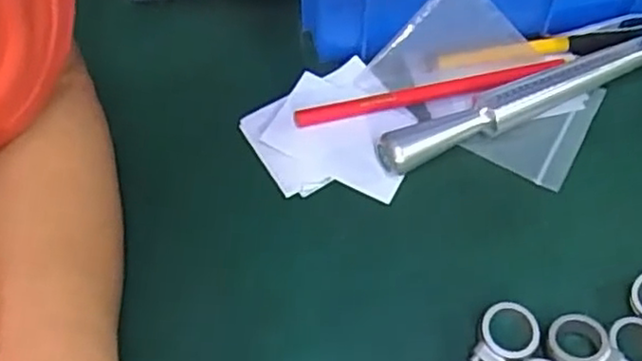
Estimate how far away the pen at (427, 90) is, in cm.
35.5
